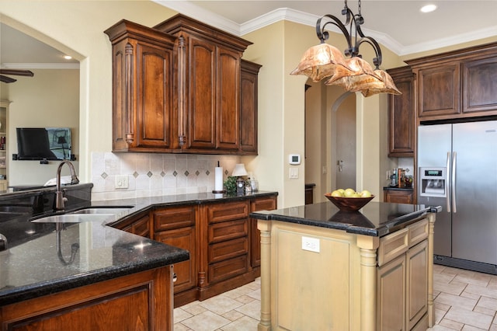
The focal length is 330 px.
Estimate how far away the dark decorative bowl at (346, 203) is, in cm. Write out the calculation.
Edges: (325, 196), (374, 196)
Physical size: about 33.2 cm
Size in pixels = 374 - 325 = 49 px
Distance = focal length * physical size / size in pixels = 330 * 33.2 / 49 = 223.6 cm
